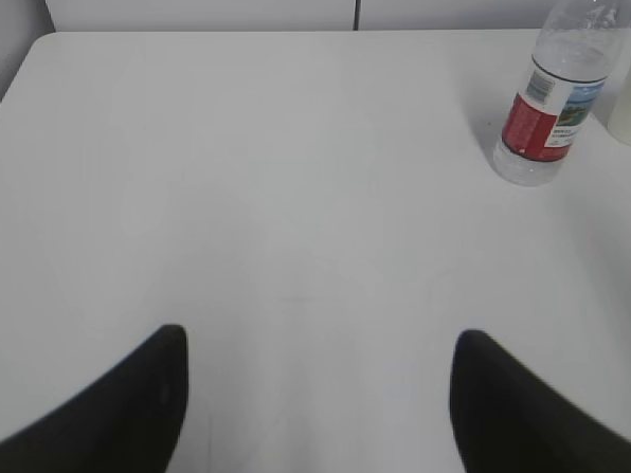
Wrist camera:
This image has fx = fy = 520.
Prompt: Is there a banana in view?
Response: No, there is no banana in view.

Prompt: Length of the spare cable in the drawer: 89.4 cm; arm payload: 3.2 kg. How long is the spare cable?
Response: 89.4 cm

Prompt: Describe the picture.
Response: A mostly bare, light grey surface with a clear plastic bottle with a red and white label near the top right, and two dark gripper fingers at the bottom edge.

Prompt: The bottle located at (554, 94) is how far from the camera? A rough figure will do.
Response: 16 in

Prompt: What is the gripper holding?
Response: Nothing.

